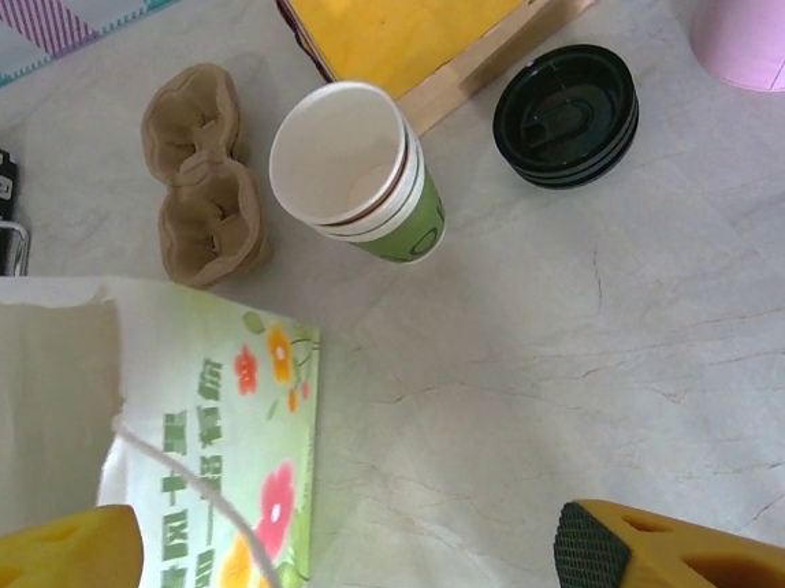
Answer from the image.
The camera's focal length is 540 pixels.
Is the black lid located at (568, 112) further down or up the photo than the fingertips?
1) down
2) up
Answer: 2)
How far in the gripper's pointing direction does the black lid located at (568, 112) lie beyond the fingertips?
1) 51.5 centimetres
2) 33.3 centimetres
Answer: 2)
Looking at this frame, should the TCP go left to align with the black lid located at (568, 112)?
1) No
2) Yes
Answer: 1)
